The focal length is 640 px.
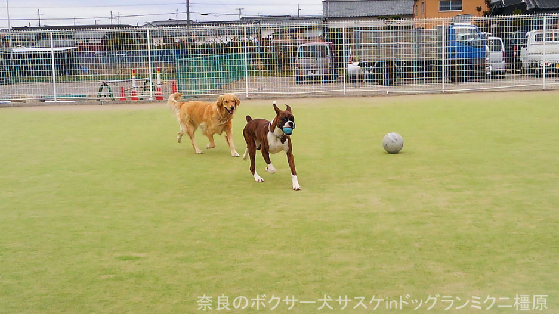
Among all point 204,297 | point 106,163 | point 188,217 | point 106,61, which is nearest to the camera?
point 204,297

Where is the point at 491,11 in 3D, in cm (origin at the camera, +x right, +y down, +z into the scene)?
(1302, -895, 3970)

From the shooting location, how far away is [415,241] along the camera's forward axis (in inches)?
188

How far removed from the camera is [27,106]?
17917mm

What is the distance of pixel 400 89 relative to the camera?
18414mm

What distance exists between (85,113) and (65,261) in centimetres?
1155

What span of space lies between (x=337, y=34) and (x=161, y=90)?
528 centimetres

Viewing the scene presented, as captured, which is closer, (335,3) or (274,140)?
(274,140)

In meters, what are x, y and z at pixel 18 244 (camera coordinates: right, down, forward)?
(-2.01, 0.67, 4.94)

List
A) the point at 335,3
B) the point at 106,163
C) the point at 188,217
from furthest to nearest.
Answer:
the point at 335,3 > the point at 106,163 > the point at 188,217

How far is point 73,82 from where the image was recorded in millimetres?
18315

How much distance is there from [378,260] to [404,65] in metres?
14.7

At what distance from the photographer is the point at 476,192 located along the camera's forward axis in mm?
6335

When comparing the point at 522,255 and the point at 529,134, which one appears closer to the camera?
the point at 522,255

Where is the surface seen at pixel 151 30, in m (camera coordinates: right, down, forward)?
(-3.54, -3.50, 17.81)

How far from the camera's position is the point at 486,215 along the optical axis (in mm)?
5447

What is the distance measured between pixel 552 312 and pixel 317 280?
1.34 metres

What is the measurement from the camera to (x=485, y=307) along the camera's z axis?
11.7 feet

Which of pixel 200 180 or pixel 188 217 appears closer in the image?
pixel 188 217

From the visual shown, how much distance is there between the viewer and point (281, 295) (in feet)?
12.4

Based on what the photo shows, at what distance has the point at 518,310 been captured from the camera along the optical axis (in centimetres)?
351

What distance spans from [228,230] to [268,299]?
1.54 meters

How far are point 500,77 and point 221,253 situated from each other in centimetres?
1580
